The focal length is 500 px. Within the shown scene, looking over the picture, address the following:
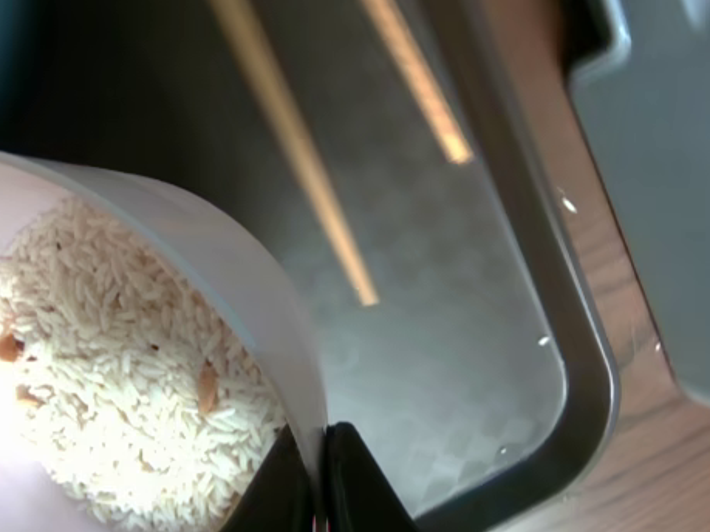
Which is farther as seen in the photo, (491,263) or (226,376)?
(491,263)

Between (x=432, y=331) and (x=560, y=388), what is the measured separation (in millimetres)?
65

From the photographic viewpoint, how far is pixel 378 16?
181 millimetres

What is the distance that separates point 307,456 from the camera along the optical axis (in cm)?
7.5

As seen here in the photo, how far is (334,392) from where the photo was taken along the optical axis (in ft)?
0.671

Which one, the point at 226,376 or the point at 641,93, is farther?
the point at 641,93

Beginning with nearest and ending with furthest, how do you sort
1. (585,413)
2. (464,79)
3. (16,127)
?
(16,127) → (464,79) → (585,413)

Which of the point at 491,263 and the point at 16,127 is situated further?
the point at 491,263

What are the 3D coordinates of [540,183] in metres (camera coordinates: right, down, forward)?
(0.070, -0.032, 0.198)

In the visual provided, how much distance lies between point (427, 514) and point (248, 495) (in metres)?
0.182

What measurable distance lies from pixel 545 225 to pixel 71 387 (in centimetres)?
17.3

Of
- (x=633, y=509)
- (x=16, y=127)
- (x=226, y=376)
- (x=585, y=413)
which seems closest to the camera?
(x=226, y=376)

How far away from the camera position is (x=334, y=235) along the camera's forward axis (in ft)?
0.634

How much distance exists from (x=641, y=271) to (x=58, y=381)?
0.218 metres

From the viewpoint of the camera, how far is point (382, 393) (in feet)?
0.687

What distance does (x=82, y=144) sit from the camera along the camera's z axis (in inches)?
6.66

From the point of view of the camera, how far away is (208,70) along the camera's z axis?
0.174m

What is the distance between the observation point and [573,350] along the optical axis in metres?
0.216

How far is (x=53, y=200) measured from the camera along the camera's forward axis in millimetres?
118

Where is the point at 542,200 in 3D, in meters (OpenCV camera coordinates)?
(0.071, -0.025, 0.200)

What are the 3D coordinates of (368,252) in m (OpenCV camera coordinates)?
(0.005, -0.005, 0.197)

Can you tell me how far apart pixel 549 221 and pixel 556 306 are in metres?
0.037

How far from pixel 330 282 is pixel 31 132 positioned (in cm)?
11.9
